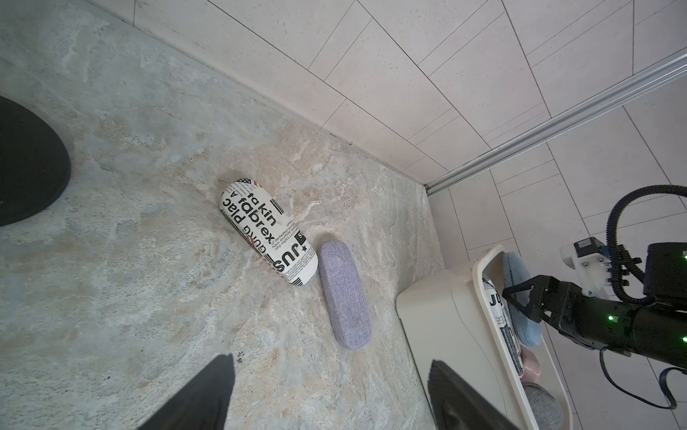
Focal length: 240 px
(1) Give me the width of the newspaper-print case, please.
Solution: The width of the newspaper-print case is 6.2 cm.
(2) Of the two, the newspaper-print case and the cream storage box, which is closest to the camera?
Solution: Of the newspaper-print case and the cream storage box, the lower depth value goes to the newspaper-print case.
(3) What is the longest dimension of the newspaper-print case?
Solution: The estimated length of the newspaper-print case is 15.7 cm.
